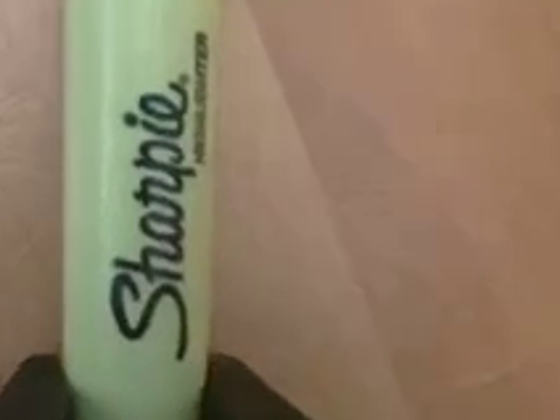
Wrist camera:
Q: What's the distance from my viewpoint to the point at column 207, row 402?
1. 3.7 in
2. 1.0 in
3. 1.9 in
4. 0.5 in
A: 1
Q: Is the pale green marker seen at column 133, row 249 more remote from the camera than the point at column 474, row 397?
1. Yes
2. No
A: 2
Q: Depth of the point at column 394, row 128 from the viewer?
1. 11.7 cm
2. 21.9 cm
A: 1
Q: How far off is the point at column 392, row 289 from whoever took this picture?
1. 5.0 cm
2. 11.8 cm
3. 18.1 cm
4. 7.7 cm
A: 2
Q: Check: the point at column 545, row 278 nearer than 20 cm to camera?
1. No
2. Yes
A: 2
